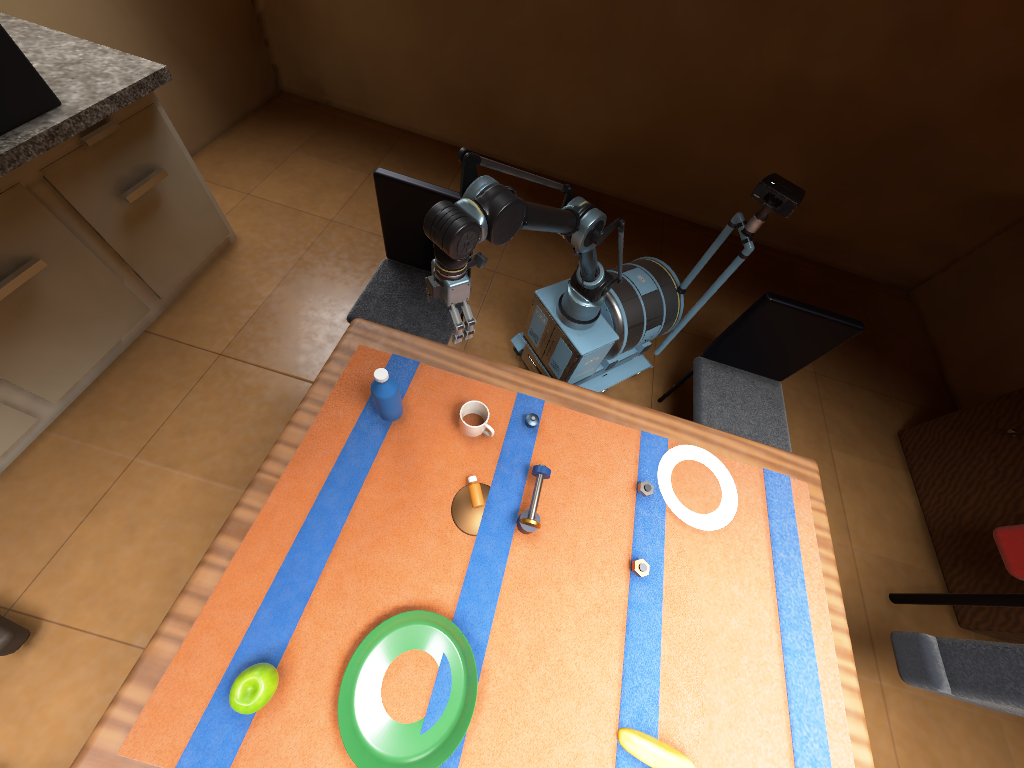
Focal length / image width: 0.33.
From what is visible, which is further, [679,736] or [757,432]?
[757,432]

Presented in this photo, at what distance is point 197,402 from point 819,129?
165.13 inches

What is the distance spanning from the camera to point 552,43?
99.85 inches

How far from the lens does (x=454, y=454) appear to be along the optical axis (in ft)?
3.74

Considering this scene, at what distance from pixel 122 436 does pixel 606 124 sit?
3567 millimetres

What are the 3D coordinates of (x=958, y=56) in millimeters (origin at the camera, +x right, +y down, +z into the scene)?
(2580, -1892, 2139)

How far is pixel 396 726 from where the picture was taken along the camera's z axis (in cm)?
82.0

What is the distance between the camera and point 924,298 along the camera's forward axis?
125.42 inches

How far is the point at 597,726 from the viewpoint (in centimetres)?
87.9

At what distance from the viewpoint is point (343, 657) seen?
0.86 metres

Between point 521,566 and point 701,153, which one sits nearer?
point 521,566

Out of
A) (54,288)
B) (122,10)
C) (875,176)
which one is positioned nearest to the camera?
(54,288)

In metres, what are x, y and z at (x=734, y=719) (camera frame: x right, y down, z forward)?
(0.559, 0.843, 0.931)

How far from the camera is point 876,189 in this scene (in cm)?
277.1

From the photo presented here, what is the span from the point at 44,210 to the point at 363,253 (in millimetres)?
1348

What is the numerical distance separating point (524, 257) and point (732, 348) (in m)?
1.55

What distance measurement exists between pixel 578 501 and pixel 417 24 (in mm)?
3394

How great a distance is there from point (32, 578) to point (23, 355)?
878 mm

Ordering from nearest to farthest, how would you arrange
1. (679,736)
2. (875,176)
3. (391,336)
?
(679,736) < (391,336) < (875,176)

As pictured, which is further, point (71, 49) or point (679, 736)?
point (71, 49)

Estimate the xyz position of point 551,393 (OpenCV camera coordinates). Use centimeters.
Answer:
(14.0, 3.4, 131.4)

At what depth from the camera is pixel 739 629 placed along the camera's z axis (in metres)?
1.03

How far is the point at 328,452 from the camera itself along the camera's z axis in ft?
3.55
